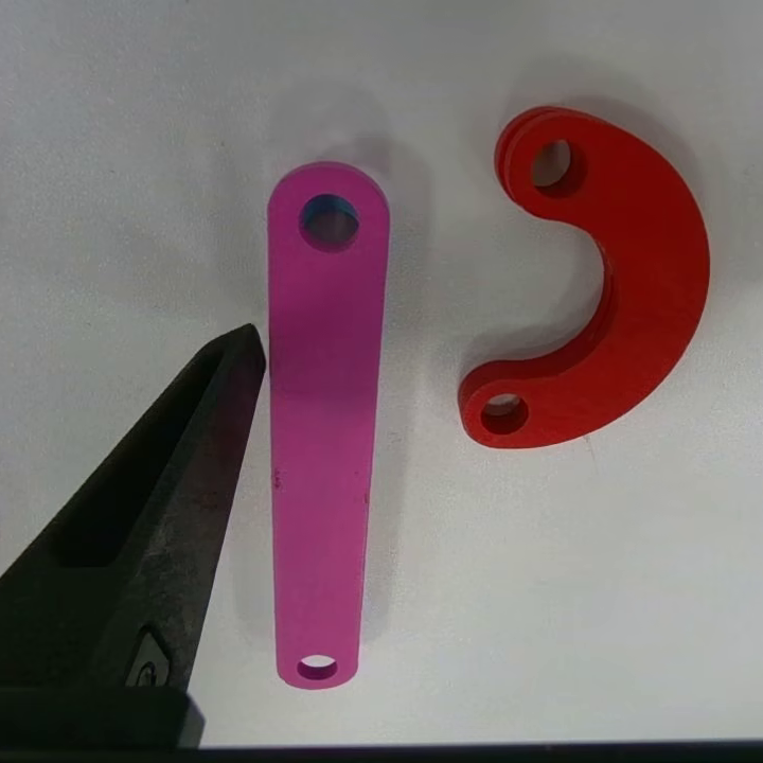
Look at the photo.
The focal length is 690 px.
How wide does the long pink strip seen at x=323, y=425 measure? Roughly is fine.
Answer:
About 2 centimeters.
